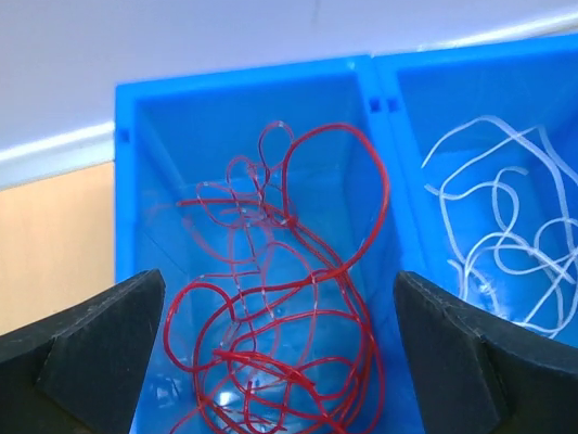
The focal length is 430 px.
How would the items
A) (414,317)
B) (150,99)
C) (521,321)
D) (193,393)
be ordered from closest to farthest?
(414,317), (150,99), (193,393), (521,321)

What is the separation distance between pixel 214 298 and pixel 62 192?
161 mm

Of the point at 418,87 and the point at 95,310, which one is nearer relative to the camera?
the point at 95,310

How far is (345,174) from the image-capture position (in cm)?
33.2

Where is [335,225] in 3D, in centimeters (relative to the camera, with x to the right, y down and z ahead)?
(3.6, 0.6, 32.9)

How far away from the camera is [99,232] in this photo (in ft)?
1.106

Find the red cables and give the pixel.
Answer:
(290,373)

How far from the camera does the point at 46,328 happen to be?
0.308 ft

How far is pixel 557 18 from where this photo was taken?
0.416 m

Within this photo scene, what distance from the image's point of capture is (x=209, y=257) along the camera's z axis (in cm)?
32.3

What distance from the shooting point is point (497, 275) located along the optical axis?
311 mm

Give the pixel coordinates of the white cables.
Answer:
[509,238]

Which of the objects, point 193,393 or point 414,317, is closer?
point 414,317

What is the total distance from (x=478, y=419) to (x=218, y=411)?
231mm

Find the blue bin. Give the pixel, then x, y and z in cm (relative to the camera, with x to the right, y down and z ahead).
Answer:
(216, 129), at (-4.8, -5.7, 28.1)

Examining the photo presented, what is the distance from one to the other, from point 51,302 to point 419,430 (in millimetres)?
270

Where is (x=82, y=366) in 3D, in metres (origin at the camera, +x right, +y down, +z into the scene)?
(-0.047, 0.034, 0.095)

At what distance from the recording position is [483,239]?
320 millimetres

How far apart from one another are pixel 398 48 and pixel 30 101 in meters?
0.318

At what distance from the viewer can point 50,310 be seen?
0.313 metres
